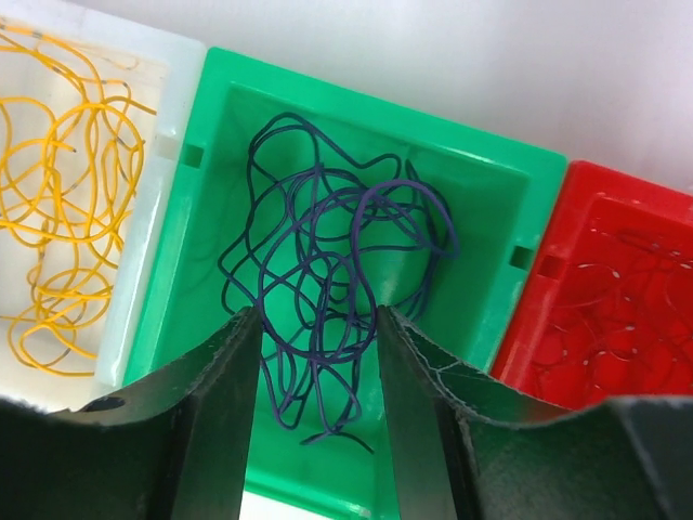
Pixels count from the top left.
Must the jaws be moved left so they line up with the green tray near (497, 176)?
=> No.
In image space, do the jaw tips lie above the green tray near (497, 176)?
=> No.
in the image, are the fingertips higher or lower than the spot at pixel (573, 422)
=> Higher.
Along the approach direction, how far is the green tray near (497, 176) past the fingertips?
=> 4 centimeters.
